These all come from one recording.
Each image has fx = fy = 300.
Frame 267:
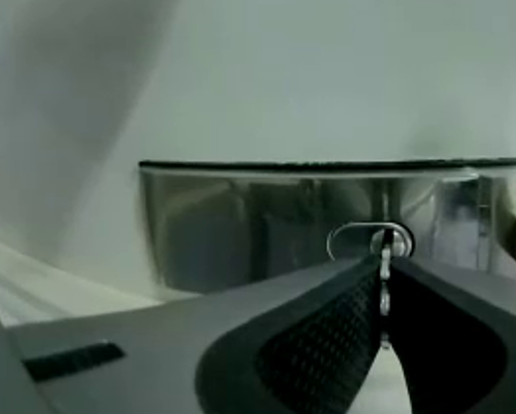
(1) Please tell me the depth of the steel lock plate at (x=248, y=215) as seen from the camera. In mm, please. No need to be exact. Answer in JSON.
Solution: {"value_mm": 163}
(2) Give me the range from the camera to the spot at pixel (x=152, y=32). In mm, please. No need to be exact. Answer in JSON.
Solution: {"value_mm": 170}
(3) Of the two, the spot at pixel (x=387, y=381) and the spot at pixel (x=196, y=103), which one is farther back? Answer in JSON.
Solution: {"value": "spot at pixel (x=196, y=103)"}
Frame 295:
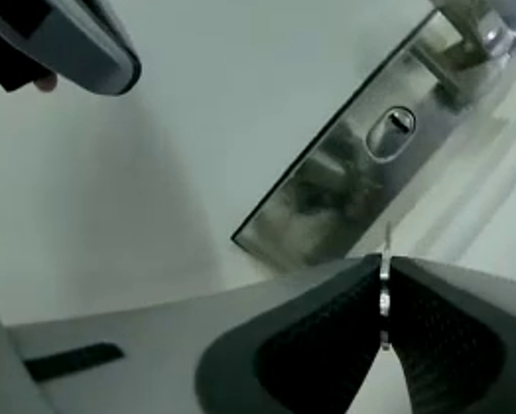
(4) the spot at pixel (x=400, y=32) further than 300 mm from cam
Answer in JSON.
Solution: {"value": false}
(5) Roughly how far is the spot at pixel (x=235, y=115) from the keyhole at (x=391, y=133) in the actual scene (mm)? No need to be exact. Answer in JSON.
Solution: {"value_mm": 109}
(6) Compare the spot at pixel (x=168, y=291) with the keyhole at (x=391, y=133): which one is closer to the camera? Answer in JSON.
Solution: {"value": "keyhole at (x=391, y=133)"}
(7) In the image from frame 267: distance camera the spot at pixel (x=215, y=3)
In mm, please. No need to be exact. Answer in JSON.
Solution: {"value_mm": 151}
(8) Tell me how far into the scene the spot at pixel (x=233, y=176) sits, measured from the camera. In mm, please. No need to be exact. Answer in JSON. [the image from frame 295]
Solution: {"value_mm": 223}
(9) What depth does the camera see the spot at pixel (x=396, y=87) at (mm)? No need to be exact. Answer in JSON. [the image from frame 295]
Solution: {"value_mm": 168}
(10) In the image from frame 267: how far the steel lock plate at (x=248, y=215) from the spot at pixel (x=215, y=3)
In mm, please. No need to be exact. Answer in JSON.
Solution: {"value_mm": 118}
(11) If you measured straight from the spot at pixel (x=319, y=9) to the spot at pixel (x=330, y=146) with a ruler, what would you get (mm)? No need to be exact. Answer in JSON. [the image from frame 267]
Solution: {"value_mm": 73}
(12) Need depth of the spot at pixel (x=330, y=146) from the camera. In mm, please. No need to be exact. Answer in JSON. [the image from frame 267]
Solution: {"value_mm": 146}
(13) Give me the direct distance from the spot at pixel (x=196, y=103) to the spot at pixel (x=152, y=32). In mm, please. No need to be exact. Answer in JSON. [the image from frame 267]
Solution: {"value_mm": 55}
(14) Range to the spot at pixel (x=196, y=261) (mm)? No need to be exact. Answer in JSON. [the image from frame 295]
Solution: {"value_mm": 248}
